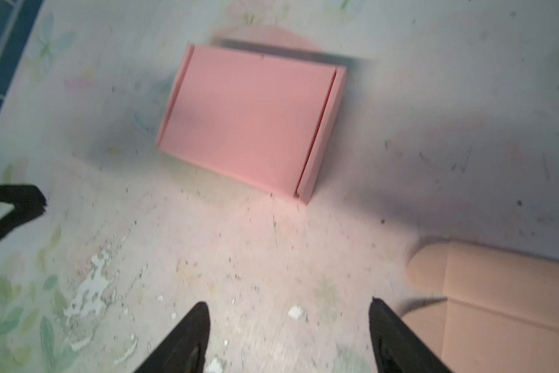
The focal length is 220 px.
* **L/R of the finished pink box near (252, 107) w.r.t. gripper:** left
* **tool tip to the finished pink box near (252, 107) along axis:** 13.9 centimeters
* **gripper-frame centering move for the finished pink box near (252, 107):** 2.6 centimeters left, 5.7 centimeters up
